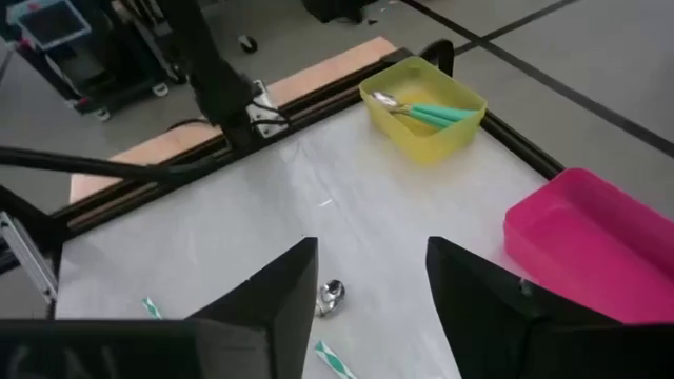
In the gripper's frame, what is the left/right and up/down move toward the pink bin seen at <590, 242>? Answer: Right 298 mm, down 148 mm
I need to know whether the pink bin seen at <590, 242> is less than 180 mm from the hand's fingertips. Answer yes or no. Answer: No
